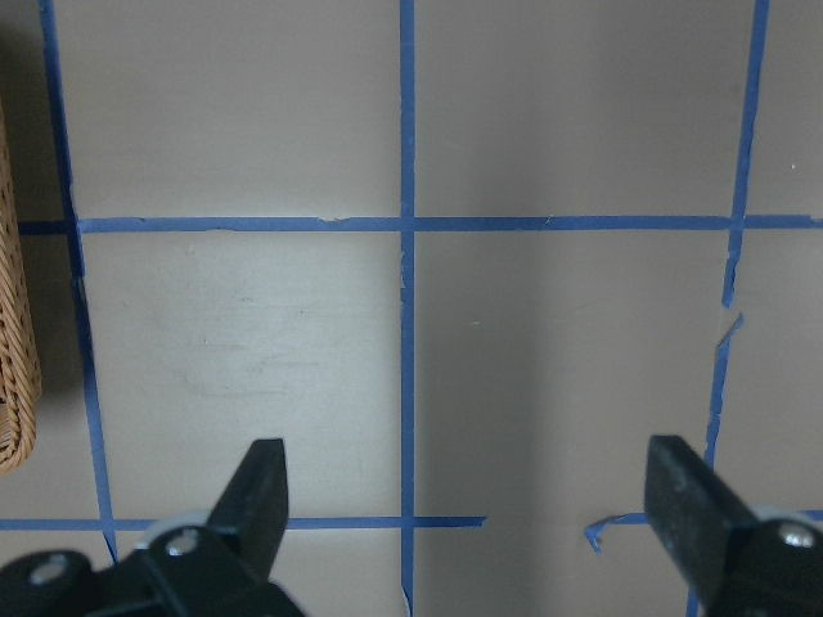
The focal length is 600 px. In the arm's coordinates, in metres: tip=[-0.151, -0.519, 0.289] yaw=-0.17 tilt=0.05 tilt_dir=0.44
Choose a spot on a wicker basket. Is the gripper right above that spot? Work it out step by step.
Wicker basket: at (18, 354)
Where the gripper would land: (431, 289)
Gap right in the image ≈ -0.264 m
Gap up in the image ≈ -0.026 m
Image right, in the arm's axes = (cos(yaw), sin(yaw)) = (cos(-0.17), sin(-0.17)) = (0.986, -0.169)
Image up, in the arm's axes = (-sin(yaw), cos(yaw)) = (0.169, 0.986)
Move = gap right × image right + gap up × image up = -0.264 × (0.986, -0.169) + (-0.026) × (0.169, 0.986) = (-0.265, 0.019) m
New position = tip + move = (-0.151, -0.519) + (-0.265, 0.019) = (-0.416, -0.500) m
Length of the move = √((-0.265)² + 0.019²) = 0.266 m
Lined up (within 0.02 m)? 0.266 ≥ 0.02, so no
